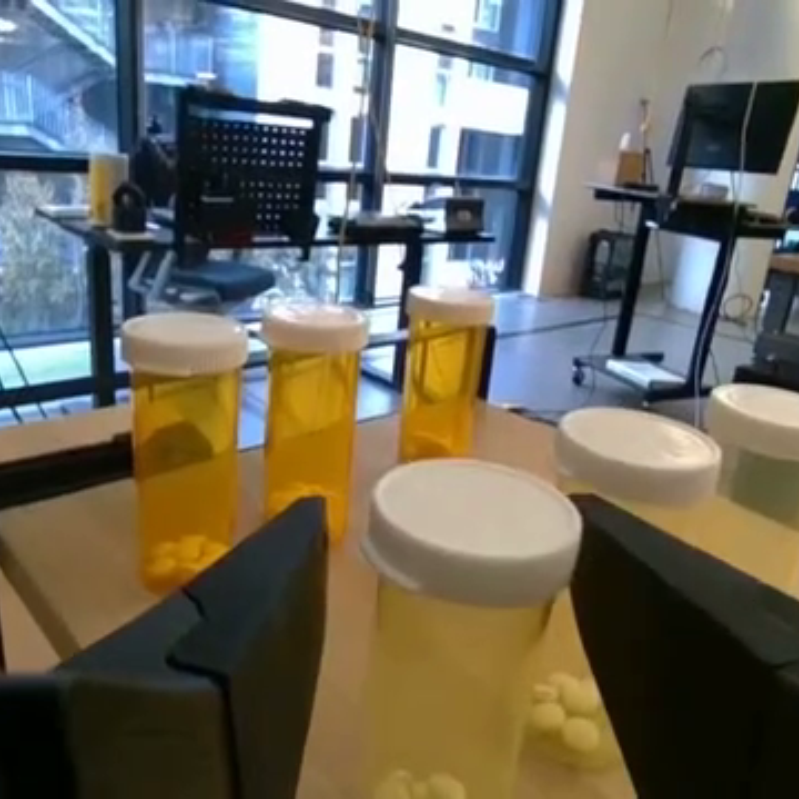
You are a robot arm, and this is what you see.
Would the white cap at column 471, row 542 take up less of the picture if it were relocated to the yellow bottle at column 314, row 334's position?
yes

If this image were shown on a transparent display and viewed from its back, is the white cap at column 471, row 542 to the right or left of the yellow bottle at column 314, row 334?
left

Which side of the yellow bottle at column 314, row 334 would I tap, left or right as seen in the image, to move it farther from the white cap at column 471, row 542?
right

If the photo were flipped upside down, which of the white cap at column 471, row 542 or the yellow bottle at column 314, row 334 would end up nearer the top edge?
the white cap

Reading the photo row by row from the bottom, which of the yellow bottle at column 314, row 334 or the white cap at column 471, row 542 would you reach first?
the white cap

